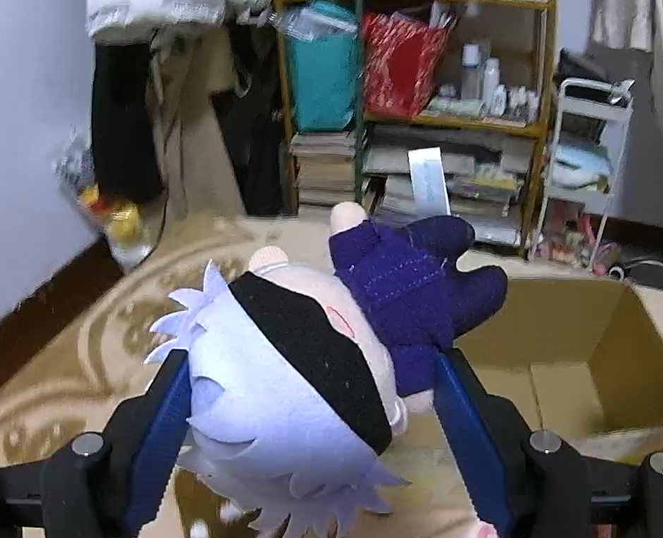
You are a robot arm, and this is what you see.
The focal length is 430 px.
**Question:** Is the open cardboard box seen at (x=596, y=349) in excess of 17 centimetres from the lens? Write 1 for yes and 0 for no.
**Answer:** 1

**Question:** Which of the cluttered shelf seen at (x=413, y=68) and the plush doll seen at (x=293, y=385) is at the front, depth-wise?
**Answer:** the plush doll

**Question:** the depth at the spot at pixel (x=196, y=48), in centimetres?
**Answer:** roughly 98.6 centimetres

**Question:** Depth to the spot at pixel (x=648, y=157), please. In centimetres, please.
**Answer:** roughly 110.1 centimetres

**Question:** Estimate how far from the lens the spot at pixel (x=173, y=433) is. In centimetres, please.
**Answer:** roughly 9.2 centimetres

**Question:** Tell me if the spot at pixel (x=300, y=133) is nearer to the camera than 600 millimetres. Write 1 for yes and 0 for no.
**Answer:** 0

